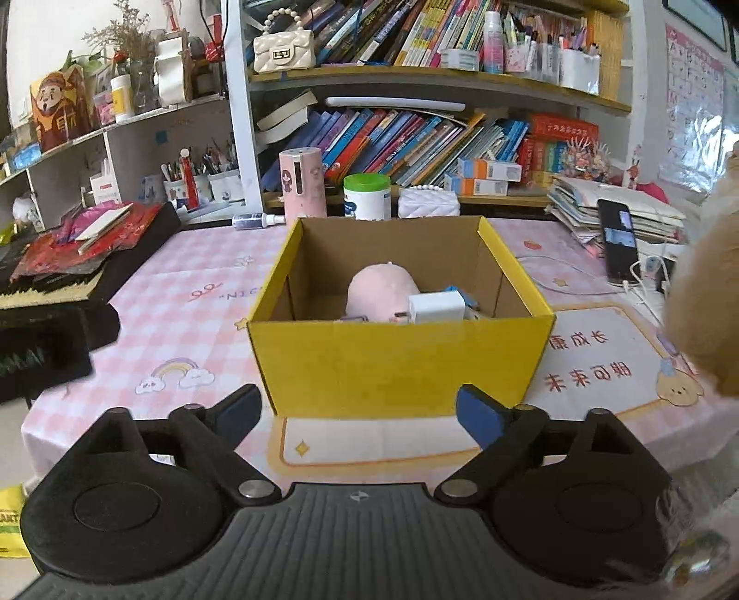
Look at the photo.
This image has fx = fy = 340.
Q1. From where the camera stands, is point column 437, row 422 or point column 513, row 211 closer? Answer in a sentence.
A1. Point column 437, row 422 is the nearer one.

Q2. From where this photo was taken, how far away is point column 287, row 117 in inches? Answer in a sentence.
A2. Its depth is about 25.8 inches.

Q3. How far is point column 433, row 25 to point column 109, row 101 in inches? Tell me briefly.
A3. Looks like 32.3 inches.

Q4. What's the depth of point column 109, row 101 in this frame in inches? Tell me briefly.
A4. About 24.0 inches.

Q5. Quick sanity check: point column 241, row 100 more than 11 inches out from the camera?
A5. Yes

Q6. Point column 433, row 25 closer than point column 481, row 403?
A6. No

